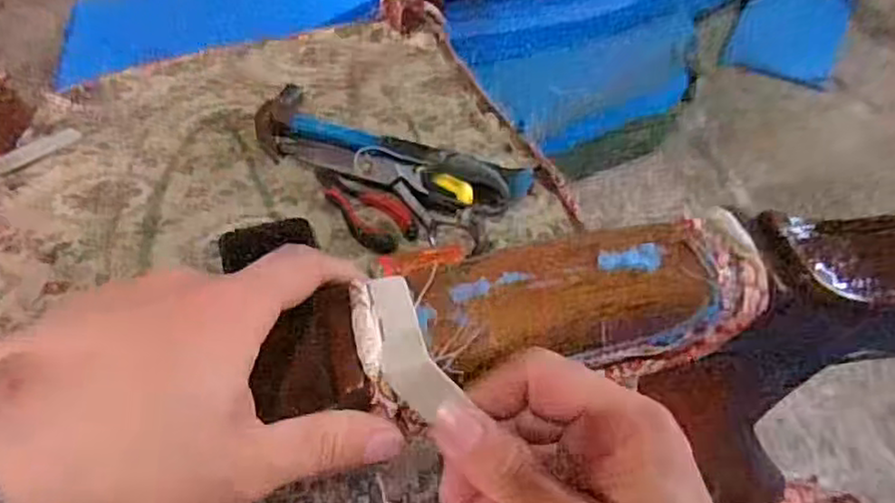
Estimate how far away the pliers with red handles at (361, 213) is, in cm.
61.3
